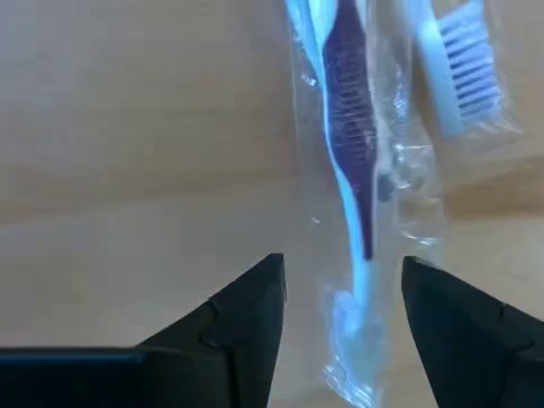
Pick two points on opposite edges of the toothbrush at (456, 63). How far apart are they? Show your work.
Actual size ≈ 2.0 cm
Edges: (426, 70), (493, 56)
Apparent size = sqrt((493 - 426)^2 + (70 - 56)^2) = 68 px
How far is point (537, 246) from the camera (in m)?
0.149
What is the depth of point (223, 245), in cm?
10.9
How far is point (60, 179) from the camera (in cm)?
8.9
